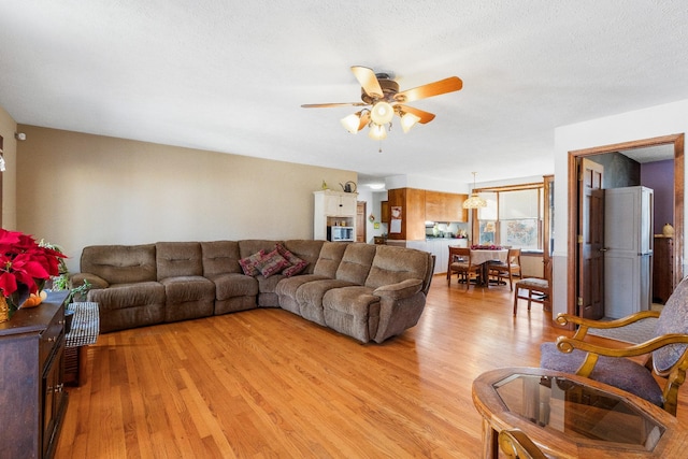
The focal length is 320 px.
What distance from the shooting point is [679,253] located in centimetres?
305

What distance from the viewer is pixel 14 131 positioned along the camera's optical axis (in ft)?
12.1

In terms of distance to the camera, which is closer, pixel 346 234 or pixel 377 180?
pixel 346 234

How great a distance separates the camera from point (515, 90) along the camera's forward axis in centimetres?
284

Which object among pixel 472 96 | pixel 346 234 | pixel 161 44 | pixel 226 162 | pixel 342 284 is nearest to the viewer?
pixel 161 44

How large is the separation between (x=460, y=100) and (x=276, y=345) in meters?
2.96

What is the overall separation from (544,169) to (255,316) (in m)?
6.24

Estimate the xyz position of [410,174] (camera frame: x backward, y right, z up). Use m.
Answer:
(-7.32, 1.51, 1.25)

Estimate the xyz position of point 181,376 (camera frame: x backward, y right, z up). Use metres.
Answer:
(-2.51, -1.27, -1.15)

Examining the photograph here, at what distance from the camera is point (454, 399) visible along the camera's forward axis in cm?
220

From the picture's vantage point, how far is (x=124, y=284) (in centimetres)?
390

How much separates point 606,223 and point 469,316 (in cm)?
225

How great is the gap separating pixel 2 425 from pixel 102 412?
80 cm

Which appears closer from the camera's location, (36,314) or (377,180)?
(36,314)

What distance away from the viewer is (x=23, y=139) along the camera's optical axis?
376 cm

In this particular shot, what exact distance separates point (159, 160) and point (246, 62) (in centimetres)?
306

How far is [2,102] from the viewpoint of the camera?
316 cm

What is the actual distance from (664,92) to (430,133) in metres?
2.17

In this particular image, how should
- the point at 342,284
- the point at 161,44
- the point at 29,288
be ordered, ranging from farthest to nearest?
the point at 342,284 → the point at 161,44 → the point at 29,288

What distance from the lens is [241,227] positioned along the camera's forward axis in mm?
5477

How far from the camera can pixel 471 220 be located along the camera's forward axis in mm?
8672

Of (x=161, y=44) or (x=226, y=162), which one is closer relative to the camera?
(x=161, y=44)

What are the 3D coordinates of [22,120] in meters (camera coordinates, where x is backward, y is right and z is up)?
(-3.71, -3.71, 1.25)
